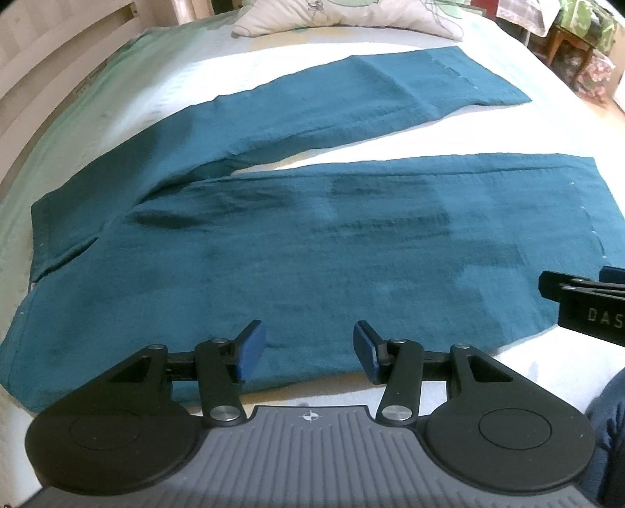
(1) Camera distance of the point at (149, 249)?
Solution: 9.3 inches
(2) Tell me the distance between the camera and the point at (495, 189).
Solution: 9.5 inches
(3) The point at (475, 52) or the point at (518, 192): which one is nearer the camera?
Solution: the point at (518, 192)
(4) I need the actual distance from the point at (149, 249) to the point at (495, 189), not the on-screen one.
Solution: 13.4 inches
(5) From the camera, how far is the point at (450, 83)?
Solution: 12.6 inches
